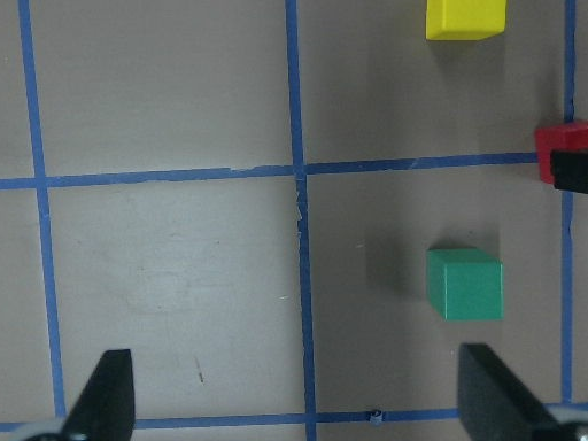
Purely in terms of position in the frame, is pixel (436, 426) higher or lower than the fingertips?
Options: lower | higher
lower

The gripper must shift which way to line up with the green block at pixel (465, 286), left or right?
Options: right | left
right

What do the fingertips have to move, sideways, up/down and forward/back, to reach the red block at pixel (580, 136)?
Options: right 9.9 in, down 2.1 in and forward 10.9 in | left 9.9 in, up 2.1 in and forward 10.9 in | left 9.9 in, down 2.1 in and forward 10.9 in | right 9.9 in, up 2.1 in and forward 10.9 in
right 9.9 in, up 2.1 in and forward 10.9 in

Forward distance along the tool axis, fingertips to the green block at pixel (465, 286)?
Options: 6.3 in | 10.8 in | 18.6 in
10.8 in

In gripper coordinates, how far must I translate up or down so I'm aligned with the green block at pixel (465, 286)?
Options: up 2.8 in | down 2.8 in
down 2.8 in

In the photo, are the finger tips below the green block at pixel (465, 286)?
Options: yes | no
yes

